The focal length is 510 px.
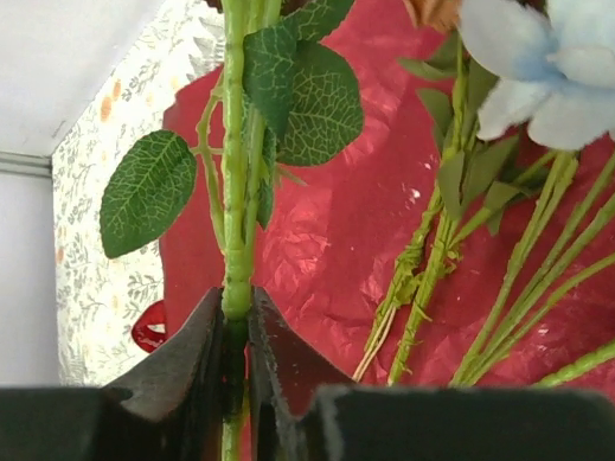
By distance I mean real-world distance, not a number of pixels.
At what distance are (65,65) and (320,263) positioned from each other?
517mm

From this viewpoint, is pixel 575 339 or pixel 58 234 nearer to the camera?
pixel 575 339

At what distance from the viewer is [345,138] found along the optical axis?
0.127 m

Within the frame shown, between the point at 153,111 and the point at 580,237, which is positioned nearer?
the point at 580,237

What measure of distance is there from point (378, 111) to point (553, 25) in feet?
0.588

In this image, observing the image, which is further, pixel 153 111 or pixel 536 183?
pixel 153 111

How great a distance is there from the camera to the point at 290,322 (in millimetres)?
354

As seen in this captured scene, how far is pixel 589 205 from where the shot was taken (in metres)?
0.222

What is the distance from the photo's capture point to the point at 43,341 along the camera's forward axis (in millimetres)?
827

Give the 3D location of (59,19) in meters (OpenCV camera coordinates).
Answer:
(-0.295, -0.252, 0.577)

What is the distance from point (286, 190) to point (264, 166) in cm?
24.9

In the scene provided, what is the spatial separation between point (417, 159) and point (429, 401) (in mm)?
285

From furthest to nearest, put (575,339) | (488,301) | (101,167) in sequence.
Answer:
(101,167) > (488,301) > (575,339)

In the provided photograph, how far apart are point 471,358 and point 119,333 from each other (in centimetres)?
46.4

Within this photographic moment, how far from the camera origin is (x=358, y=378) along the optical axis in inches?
12.45

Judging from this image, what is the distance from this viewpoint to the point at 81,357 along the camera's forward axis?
2.218ft

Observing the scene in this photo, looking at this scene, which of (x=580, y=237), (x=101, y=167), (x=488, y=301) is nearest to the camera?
(x=580, y=237)

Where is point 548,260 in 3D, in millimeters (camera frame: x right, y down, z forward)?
(99, 12, 228)

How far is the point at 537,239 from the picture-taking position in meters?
0.245

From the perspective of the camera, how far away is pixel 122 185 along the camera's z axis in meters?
0.111

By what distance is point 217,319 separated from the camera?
0.112m

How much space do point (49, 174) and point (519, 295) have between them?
898 millimetres

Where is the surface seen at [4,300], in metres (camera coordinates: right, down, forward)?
(-0.511, 0.118, 0.802)
